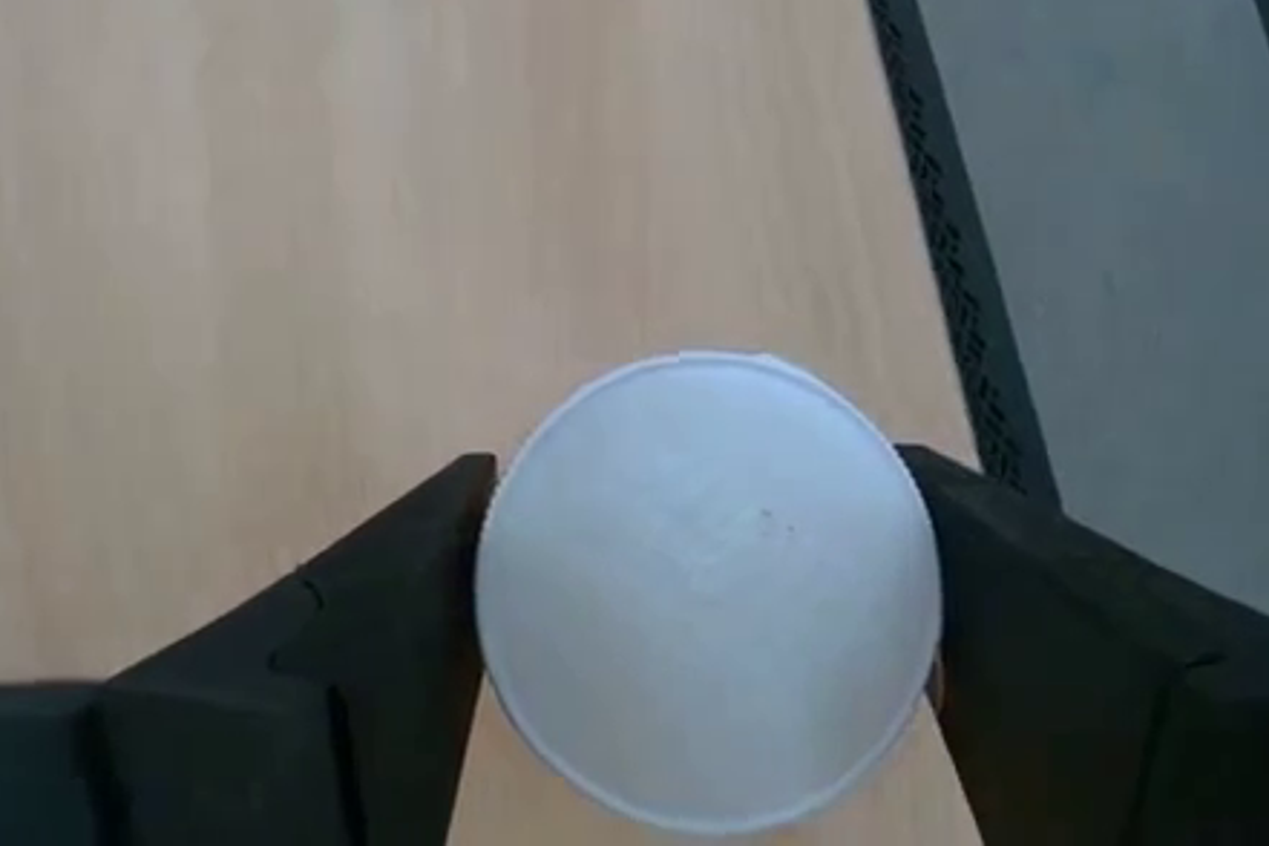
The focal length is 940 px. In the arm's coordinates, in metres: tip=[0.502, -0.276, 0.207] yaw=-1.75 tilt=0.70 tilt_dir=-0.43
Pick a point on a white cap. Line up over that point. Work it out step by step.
White cap: at (709, 594)
Going straight down, the gripper lands at: (693, 494)
Error right in the picture ≈ -0.004 m
Error up in the picture ≈ -0.012 m
Picture right, in the arm's axes = (cos(yaw), sin(yaw)) = (cos(-1.75), sin(-1.75)) = (-0.178, -0.984)
Picture up, in the arm's axes = (-sin(yaw), cos(yaw)) = (0.984, -0.178)
Move = error right × picture right + error up × picture up = -0.004 × (-0.178, -0.984) + (-0.012) × (0.984, -0.178) = (-0.011, 0.006) m
Goal = tip + move = (0.502, -0.276) + (-0.011, 0.006) = (0.491, -0.270) m
Distance to move = √((-0.011)² + 0.006²) = 0.013 m
Already lined up (within 0.02 m)? 0.013 < 0.02, so yes
